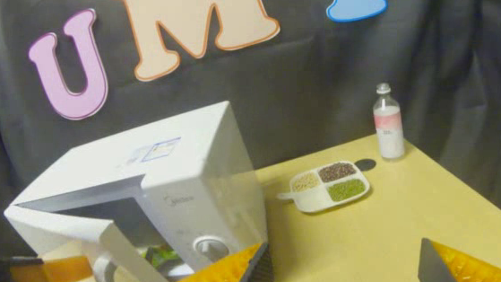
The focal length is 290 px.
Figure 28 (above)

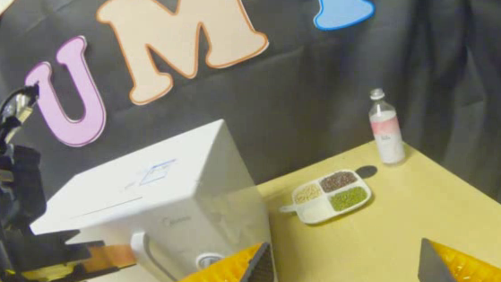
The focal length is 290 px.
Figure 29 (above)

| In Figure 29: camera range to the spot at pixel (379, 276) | 13.0 in. |
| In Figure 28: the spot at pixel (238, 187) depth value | 16.1 in. |
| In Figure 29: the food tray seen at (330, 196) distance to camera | 21.9 in. |
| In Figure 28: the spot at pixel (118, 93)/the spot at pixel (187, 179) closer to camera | The spot at pixel (187, 179). |
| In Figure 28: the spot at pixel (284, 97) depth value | 26.7 in. |
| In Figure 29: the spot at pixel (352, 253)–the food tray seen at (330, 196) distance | 6.8 in. |
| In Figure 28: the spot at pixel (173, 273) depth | 16.5 in. |
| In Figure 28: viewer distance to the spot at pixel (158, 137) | 17.8 in. |
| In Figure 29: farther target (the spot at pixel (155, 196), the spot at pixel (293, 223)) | The spot at pixel (293, 223). |
